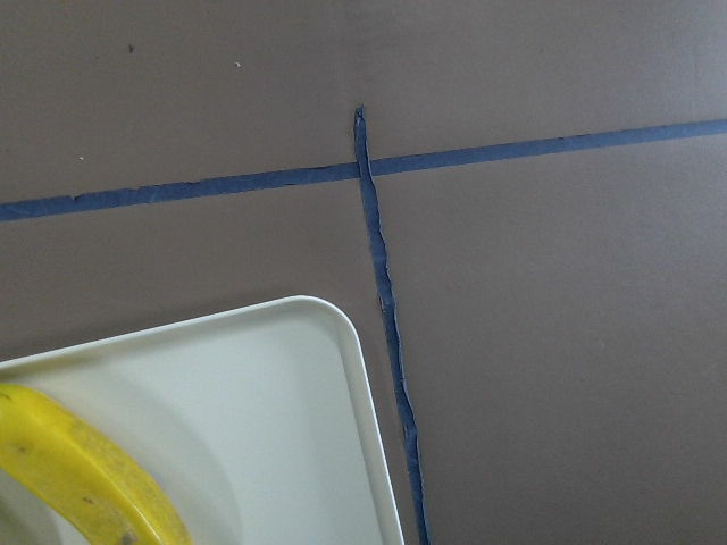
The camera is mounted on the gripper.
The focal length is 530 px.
What depth does the camera see point x=529, y=19 at? ~35.7 cm
Give me the range from the camera to point x=360, y=166. ~32.8 cm
Distance of point x=675, y=24 from the lens? ~38.0 cm
How far back from the lens is point x=202, y=97? ~31.2 cm
How far away does point x=599, y=401 sit from the point where this was shot? ~35.1 cm
